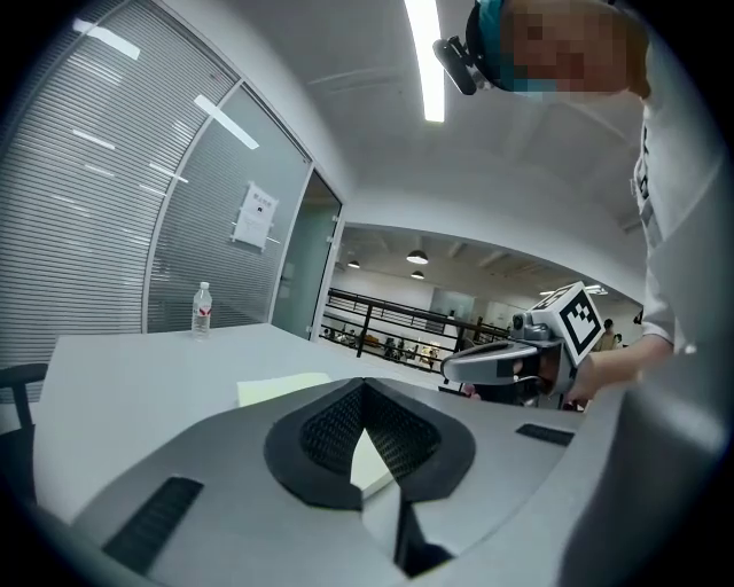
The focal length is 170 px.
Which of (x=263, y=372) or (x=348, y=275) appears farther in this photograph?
(x=348, y=275)

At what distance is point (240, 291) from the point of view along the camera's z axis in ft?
4.084

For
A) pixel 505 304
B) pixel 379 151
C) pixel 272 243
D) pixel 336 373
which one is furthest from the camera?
pixel 505 304

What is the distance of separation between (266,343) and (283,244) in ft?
3.849

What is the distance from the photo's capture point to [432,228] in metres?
2.194

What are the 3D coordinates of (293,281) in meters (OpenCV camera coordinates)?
(-0.885, -0.172, 2.065)

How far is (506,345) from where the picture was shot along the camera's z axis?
171 millimetres

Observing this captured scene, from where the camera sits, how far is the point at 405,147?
229.4cm

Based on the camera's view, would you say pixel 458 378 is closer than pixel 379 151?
Yes

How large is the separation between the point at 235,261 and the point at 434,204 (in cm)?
248.3

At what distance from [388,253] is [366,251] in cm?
64.2

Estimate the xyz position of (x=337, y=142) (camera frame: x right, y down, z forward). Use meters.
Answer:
(-0.348, -2.037, 1.848)

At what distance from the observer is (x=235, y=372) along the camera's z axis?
16.86 inches

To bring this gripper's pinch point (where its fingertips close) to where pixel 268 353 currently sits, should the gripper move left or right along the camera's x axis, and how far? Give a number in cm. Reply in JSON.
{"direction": "left", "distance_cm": 38.8}

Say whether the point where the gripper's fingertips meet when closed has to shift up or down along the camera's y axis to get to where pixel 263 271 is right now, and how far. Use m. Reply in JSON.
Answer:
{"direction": "up", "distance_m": 0.271}

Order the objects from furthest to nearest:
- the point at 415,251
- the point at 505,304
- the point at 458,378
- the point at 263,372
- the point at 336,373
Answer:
1. the point at 505,304
2. the point at 415,251
3. the point at 336,373
4. the point at 263,372
5. the point at 458,378

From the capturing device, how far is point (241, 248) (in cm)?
116.1

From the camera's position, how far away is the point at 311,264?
2.304 metres

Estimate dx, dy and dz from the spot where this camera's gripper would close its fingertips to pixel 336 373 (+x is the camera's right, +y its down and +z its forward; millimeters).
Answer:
(-112, 245, 513)

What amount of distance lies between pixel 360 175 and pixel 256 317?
2.662m

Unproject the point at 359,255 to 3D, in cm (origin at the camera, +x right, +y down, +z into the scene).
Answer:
(-13.0, -118.9, 502.6)

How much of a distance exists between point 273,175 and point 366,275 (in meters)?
3.963

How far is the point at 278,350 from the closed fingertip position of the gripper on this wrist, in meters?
0.708

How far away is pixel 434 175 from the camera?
2216mm

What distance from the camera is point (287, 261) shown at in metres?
1.881

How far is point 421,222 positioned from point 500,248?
115.3cm
